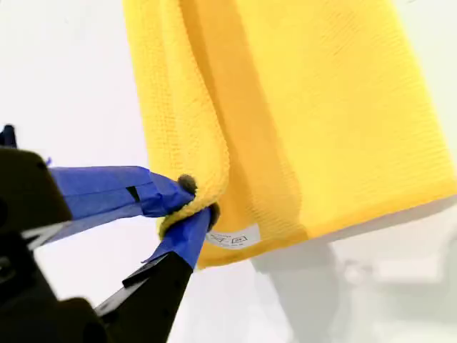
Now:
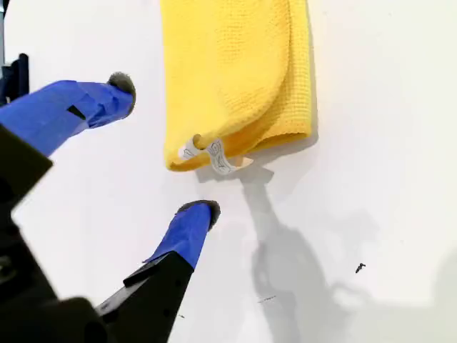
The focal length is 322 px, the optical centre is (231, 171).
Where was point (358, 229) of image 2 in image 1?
out of view
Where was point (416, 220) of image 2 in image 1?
out of view
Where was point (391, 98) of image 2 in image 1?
out of view
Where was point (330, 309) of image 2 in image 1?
out of view
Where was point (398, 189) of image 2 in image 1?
out of view
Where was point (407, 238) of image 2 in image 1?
out of view
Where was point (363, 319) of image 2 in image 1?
out of view
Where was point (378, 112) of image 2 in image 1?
out of view
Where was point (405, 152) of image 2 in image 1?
out of view
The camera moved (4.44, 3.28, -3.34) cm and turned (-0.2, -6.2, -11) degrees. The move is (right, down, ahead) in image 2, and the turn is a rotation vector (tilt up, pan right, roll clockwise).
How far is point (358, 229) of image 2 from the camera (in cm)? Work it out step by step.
Same point in image 1: out of view, so can't triangulate
Depth by eye ≈ 15.2 cm
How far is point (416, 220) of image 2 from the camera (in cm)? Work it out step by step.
Same point in image 1: out of view, so can't triangulate
Depth by eye ≈ 13.5 cm
